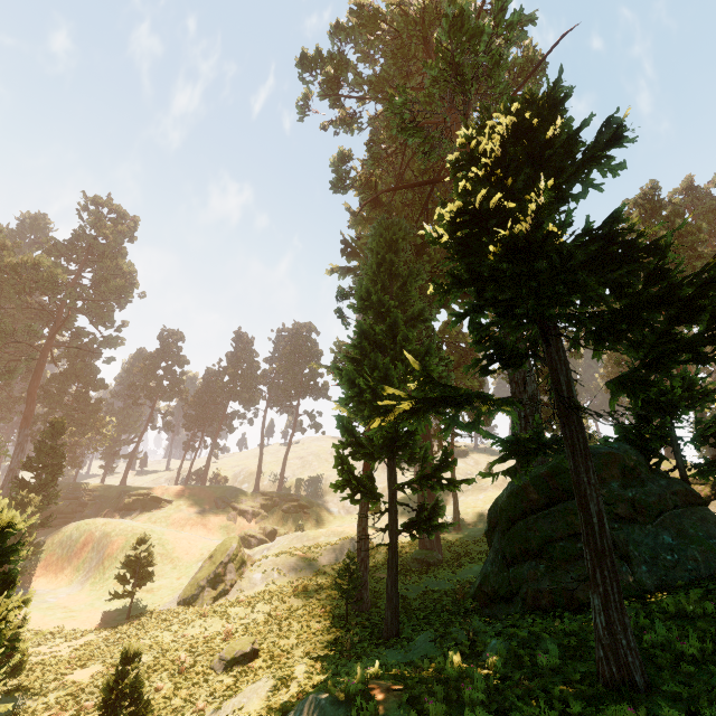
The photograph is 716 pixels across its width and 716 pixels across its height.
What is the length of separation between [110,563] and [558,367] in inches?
1877

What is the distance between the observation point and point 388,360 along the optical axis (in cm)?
1948

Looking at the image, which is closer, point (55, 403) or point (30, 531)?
point (30, 531)

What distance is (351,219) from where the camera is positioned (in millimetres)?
37594

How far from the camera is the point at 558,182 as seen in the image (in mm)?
8695

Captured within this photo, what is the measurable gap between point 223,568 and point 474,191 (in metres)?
32.2

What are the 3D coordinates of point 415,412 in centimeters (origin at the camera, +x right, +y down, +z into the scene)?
(148, 139, 920)

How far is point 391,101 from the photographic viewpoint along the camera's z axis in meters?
19.2

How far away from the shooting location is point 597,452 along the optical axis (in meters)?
14.6

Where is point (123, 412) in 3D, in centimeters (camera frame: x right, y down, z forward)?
(-4918, 1139, 7512)

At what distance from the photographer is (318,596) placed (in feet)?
79.4

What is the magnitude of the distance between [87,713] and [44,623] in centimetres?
1826

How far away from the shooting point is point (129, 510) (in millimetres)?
53406

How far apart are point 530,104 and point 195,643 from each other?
2899cm

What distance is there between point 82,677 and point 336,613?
12.9 metres

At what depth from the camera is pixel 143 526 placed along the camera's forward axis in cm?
4312

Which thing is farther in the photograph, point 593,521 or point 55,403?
point 55,403

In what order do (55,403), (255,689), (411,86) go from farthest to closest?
1. (55,403)
2. (411,86)
3. (255,689)

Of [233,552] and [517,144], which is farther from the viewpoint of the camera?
[233,552]

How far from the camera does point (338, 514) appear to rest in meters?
61.2

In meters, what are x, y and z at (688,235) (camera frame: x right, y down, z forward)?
(31.51, -11.68, 34.12)

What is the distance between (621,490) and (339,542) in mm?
26478

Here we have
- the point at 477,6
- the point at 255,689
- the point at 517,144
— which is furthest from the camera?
the point at 477,6
